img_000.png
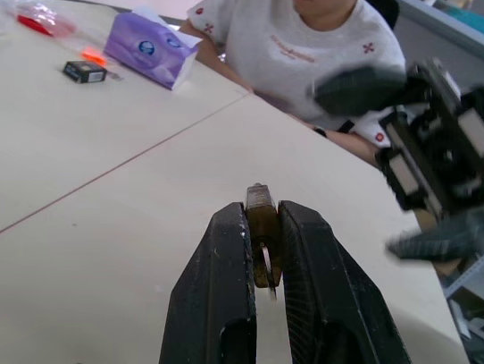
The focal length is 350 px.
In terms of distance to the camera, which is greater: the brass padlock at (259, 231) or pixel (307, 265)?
brass padlock at (259, 231)

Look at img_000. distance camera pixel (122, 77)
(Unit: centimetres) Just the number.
46.9

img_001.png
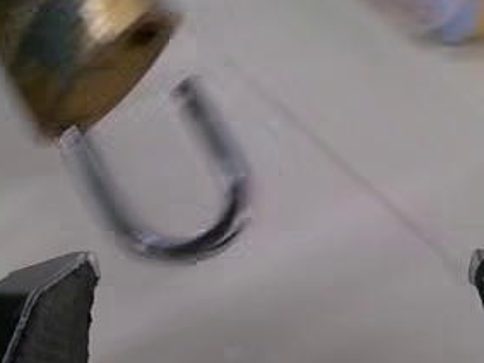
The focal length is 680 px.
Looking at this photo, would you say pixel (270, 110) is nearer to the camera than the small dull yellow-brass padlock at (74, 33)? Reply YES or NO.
NO

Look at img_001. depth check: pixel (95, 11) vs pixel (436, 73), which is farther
pixel (436, 73)

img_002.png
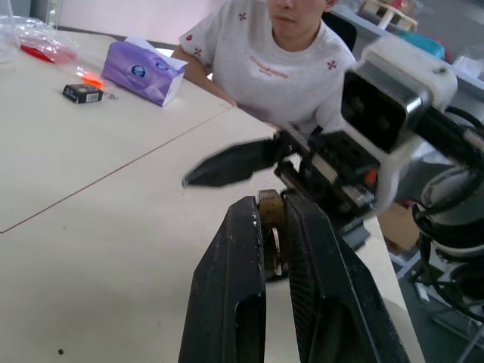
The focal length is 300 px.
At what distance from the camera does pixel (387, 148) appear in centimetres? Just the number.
15.2

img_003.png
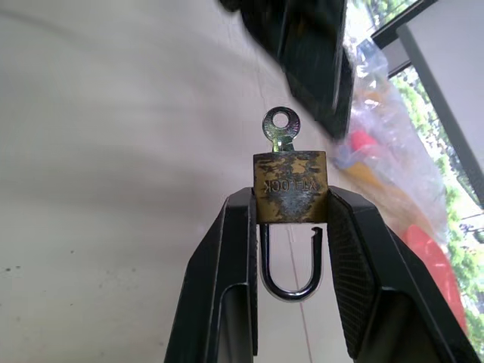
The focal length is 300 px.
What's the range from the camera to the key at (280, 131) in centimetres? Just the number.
10.8

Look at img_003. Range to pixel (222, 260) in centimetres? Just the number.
6.6

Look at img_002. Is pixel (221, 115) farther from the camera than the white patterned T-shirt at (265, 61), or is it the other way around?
white patterned T-shirt at (265, 61)

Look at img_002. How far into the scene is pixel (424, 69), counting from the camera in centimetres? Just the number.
13.4

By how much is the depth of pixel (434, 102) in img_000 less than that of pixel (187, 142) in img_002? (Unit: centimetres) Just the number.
27.9

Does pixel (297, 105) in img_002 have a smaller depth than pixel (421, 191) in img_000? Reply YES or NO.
NO

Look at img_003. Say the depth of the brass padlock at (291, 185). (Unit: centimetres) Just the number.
9.7

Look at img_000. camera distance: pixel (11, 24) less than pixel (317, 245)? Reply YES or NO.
NO

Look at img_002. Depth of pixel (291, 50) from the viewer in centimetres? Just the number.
78.6

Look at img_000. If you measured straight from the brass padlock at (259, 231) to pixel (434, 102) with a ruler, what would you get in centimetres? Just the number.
12.6

